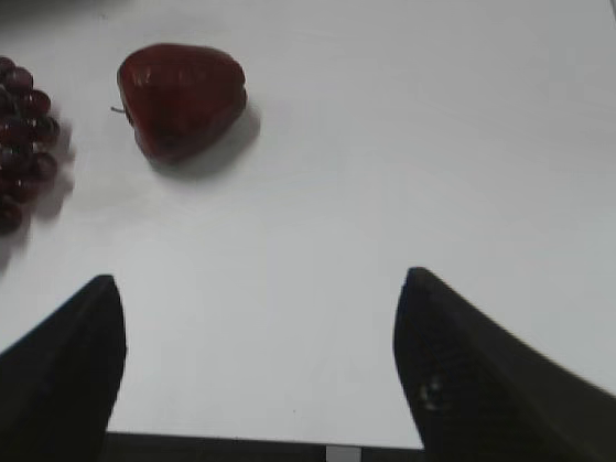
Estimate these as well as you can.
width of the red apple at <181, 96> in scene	0.08 m
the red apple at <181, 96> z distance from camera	0.32 m
